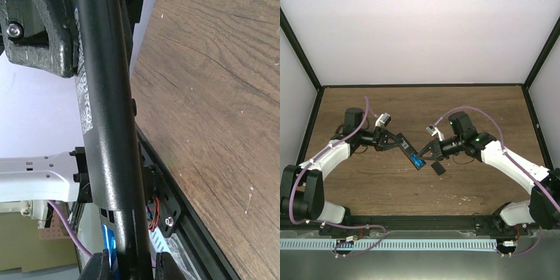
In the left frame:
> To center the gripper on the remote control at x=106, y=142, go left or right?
left
